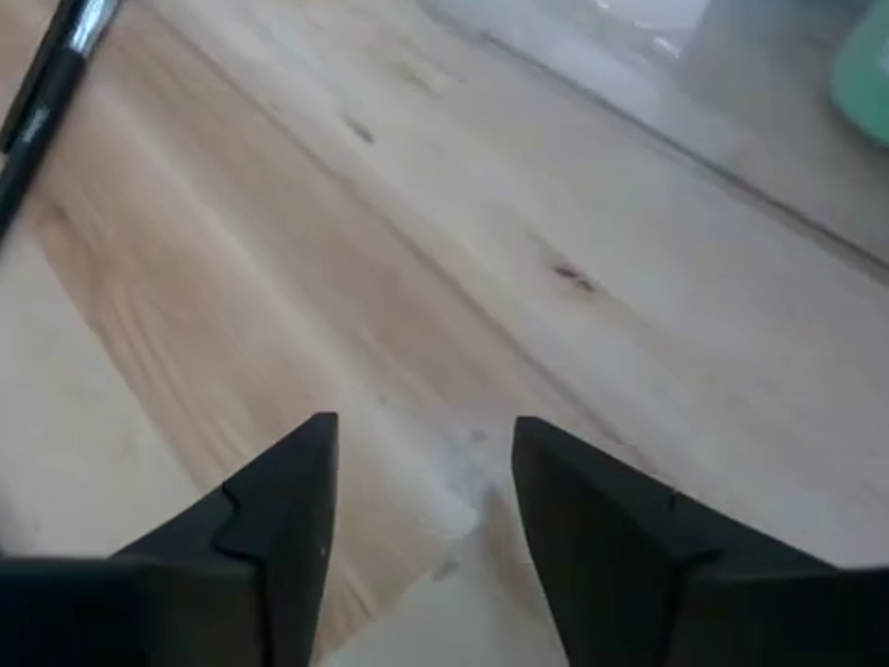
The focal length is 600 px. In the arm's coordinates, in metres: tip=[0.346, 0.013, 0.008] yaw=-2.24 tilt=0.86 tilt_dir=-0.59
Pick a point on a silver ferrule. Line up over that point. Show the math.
Silver ferrule: at (87, 39)
Going straight down, the gripper lands at: (428, 476)
Error right in the picture ≈ -0.108 m
Error up in the picture ≈ 0.146 m
Picture right, in the arm's axes = (cos(yaw), sin(yaw)) = (cos(-2.24), sin(-2.24)) = (-0.620, -0.784)
Picture up, in the arm's axes = (-sin(yaw), cos(yaw)) = (0.784, -0.620)
Move = error right × picture right + error up × picture up = -0.108 × (-0.620, -0.784) + 0.146 × (0.784, -0.620) = (0.181, -0.006) m
New position = tip + move = (0.346, 0.013) + (0.181, -0.006) = (0.527, 0.007) m
Length of the move = √(0.181² + (-0.006)²) = 0.181 m
Lined up before moving (within 0.02 m)? 0.181 ≥ 0.02, so no
